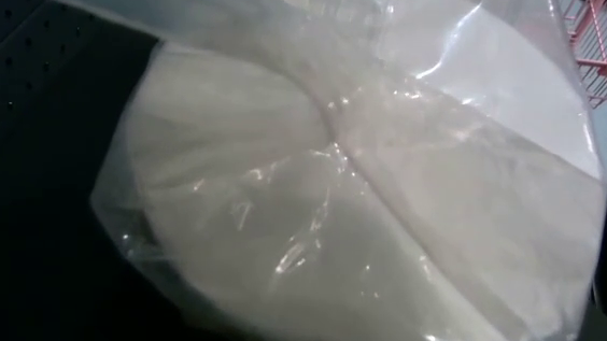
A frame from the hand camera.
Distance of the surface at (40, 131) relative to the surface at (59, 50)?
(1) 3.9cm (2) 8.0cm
(2) 8.0cm
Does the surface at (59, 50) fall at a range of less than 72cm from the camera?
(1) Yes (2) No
(1) Yes
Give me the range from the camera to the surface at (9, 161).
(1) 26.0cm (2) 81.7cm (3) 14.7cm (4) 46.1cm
(1) 26.0cm
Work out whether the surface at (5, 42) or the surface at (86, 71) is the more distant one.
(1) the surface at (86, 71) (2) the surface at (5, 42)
(1) the surface at (86, 71)
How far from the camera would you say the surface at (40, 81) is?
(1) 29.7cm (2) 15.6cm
(1) 29.7cm
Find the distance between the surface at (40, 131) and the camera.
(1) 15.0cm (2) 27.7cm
(2) 27.7cm
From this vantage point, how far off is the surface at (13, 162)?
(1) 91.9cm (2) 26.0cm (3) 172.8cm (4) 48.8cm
(2) 26.0cm
